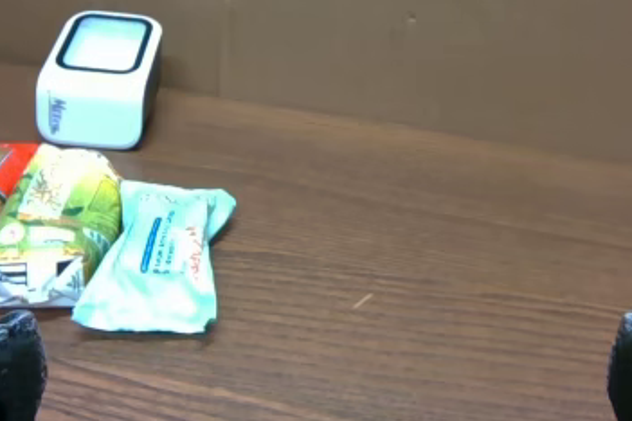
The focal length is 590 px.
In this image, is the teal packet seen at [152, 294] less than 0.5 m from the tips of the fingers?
Yes

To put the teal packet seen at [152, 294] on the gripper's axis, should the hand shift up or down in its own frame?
Down

